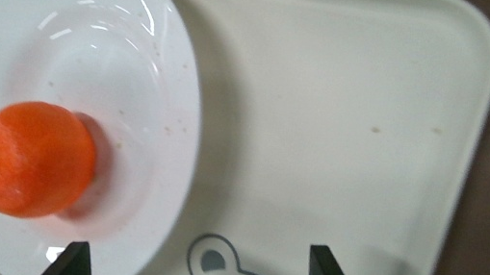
The camera sees the tray at (x=331, y=97) at a depth of 196 millimetres.
Measured from the fingertips in the gripper frame, the plate at (x=110, y=30) lies 65 millimetres left, 107 millimetres up and 92 millimetres forward.
Relative to my fingers, the tray at (x=331, y=97) is on my right.
Going by the hand-eye camera, the hand must shift toward the tray at (x=331, y=97) up.
